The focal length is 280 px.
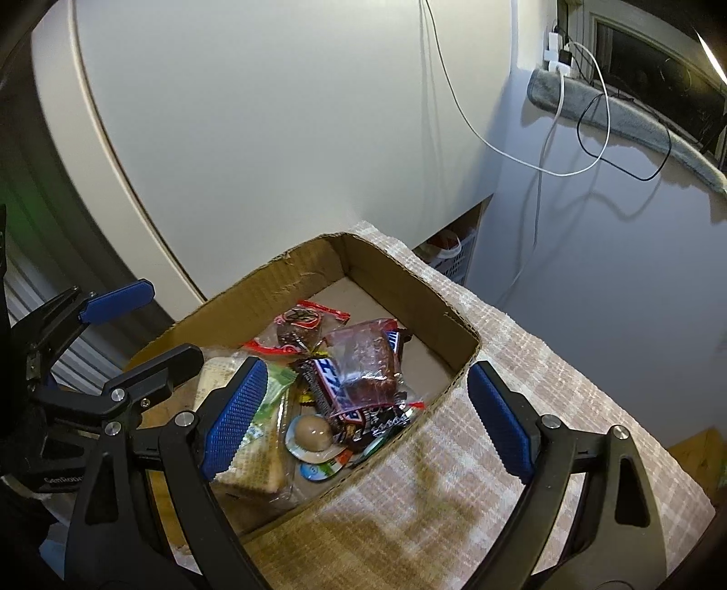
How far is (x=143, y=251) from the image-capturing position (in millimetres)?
192

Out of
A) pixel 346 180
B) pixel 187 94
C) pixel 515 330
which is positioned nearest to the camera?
pixel 187 94

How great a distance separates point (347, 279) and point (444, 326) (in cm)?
12.4

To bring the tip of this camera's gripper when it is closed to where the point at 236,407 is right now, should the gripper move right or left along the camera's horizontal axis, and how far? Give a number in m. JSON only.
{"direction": "left", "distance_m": 0.045}

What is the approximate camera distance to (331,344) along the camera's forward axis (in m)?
0.182

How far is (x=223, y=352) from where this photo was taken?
198mm

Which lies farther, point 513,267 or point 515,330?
point 513,267

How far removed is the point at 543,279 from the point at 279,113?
2.255 feet

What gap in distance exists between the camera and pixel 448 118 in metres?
0.361

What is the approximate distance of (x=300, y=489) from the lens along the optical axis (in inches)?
6.45

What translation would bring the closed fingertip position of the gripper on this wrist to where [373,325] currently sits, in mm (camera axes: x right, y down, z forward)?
(4, -11, 58)

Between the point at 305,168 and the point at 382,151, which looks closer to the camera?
the point at 305,168

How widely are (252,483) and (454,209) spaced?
1.774 feet

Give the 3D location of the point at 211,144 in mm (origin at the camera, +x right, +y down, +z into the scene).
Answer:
(-132, -123, 192)

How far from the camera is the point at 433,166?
408 mm

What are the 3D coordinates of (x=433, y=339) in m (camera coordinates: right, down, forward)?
(0.056, 0.043, 0.225)

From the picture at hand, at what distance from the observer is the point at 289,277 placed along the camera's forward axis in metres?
0.256

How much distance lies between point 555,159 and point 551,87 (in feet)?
0.502

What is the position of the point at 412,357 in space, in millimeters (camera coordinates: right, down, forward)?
(41, 59, 231)

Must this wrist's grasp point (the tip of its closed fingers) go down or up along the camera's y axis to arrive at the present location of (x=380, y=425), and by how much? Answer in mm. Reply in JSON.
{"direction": "down", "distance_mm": 63}

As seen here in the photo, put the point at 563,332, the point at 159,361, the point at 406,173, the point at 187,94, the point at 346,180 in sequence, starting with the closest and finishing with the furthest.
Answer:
1. the point at 159,361
2. the point at 187,94
3. the point at 346,180
4. the point at 406,173
5. the point at 563,332

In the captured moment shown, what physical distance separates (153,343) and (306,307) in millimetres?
149

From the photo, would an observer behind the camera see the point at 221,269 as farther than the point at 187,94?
Yes

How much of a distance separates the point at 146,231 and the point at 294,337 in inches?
6.45

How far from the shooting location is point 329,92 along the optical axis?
231 millimetres

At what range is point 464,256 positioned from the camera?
2.484ft

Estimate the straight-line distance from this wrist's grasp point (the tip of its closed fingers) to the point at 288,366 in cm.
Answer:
9.4
